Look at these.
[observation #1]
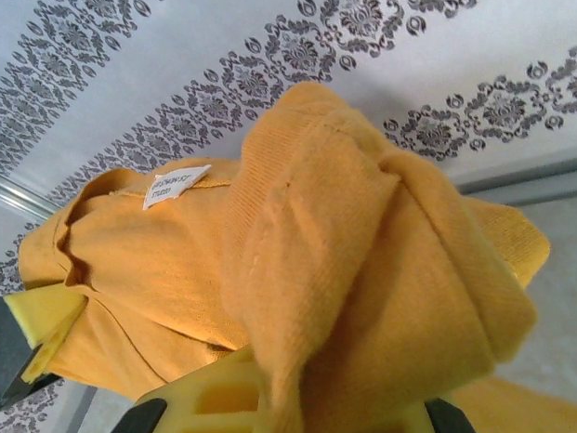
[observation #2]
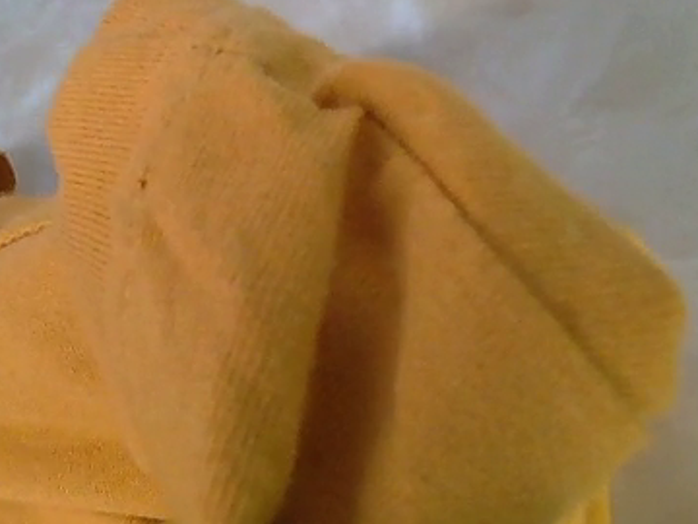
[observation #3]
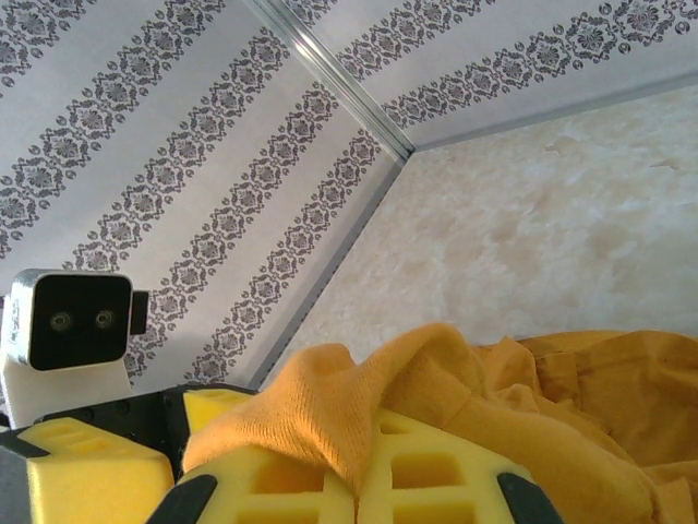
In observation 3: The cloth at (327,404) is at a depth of 7.4 centimeters.
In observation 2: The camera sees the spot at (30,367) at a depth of 14.2 centimeters.
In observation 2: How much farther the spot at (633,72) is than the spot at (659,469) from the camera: 2.7 centimeters.
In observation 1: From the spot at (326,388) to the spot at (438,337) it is 2.2 centimeters.
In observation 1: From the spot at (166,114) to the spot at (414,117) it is 26.7 centimeters.
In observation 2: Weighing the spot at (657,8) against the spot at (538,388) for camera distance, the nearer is the spot at (538,388).
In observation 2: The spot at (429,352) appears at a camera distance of 7.3 centimeters.
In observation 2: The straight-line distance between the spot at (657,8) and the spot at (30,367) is 14.6 centimeters.
